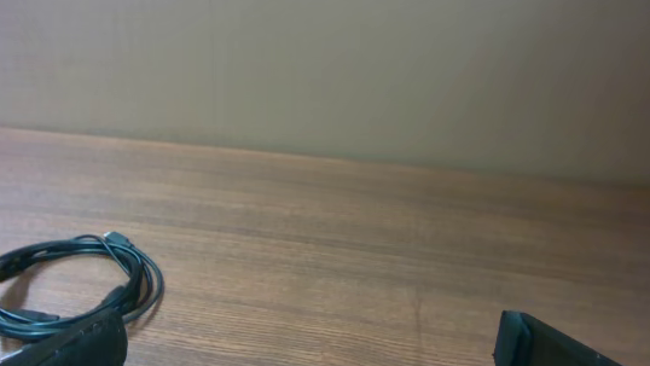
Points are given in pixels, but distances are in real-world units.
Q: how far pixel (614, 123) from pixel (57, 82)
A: around 86.3 cm
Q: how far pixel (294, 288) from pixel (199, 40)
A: around 40.6 cm
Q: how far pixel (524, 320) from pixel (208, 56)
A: around 58.5 cm
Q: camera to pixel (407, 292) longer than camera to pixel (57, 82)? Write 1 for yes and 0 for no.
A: 0
